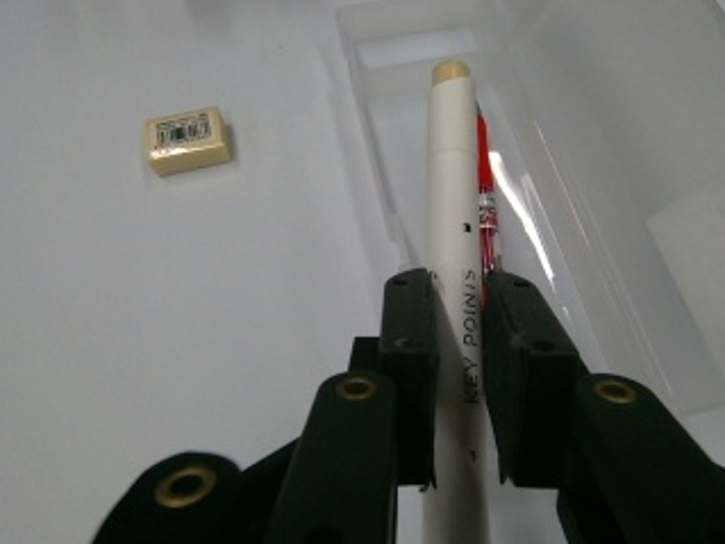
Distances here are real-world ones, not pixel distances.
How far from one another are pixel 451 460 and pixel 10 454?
17.3 centimetres

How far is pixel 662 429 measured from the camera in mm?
57

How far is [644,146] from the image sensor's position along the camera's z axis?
0.159 metres

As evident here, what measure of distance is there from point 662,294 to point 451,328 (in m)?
0.107

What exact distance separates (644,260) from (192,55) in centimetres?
23.0

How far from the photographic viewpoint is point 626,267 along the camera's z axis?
0.192 metres

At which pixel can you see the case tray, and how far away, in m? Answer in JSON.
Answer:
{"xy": [380, 171], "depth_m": 0.218}

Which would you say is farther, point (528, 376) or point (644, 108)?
point (644, 108)

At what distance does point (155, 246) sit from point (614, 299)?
18.8 centimetres

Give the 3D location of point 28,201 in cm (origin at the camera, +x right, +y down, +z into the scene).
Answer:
(-14.4, -3.1, 22.6)

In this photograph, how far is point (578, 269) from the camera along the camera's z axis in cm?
19.3

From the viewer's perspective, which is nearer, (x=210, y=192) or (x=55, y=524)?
(x=55, y=524)

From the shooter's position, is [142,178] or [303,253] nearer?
[303,253]

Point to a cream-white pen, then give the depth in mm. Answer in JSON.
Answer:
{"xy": [451, 205], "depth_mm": 94}

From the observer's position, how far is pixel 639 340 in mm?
180

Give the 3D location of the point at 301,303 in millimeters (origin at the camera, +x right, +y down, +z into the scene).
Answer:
(-24, 13, 197)

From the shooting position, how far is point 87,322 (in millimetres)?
201

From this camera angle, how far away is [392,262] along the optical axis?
0.201 m

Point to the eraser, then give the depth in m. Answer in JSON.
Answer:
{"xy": [189, 139], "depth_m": 0.218}

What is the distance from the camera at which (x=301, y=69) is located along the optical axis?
0.247 meters
